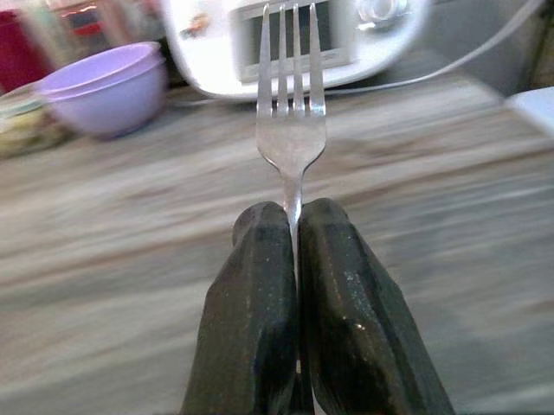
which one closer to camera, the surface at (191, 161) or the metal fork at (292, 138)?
metal fork at (292, 138)

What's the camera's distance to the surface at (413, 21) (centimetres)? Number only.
28.1

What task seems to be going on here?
A gripper seems to be picking up or moving a fork.

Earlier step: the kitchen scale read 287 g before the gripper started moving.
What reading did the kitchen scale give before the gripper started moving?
287 g

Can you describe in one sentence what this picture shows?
Two black gripper fingers hold a metal fork upright in view above a wood-grained surface, with purple bowls and a white appliance-like object with a cord in the blurry background.

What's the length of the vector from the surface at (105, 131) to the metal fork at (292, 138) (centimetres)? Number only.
29.9

